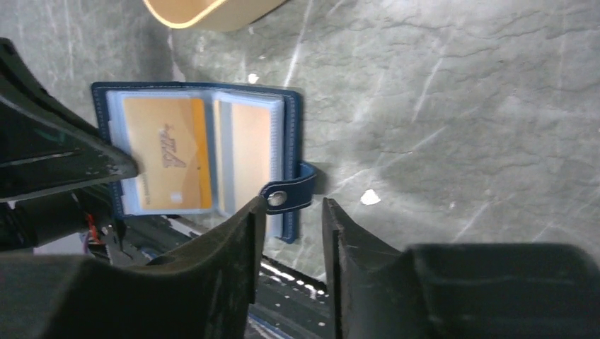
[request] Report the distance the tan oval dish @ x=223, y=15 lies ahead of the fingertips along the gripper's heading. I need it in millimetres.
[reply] 79 millimetres.
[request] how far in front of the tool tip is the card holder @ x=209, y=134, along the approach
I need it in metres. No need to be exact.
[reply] 0.08 metres.
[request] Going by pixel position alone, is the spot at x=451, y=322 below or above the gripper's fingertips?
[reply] Below.
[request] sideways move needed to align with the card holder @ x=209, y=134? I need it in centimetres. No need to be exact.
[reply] Left 6 centimetres.
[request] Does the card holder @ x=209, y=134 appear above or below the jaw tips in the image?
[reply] Above.
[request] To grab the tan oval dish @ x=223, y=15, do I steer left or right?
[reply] Left.
